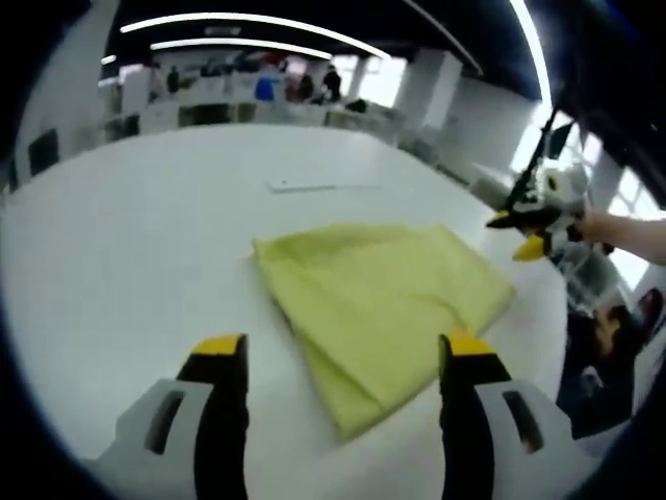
(1) What's the depth to the surface at (418,213) in mm?
Solution: approx. 458 millimeters
(2) When you look at this picture and think about how far things are from the camera, which would you say is nearer, the surface at (468,293) or the surface at (508,135)?
Solution: the surface at (468,293)
(3) Using depth, how far is the surface at (418,213) from the surface at (278,429) in mm?
Solution: approx. 453 millimeters
(4) Tell me the distance from the viewpoint to the surface at (394,229). Give it in mm.
Solution: approx. 347 millimeters
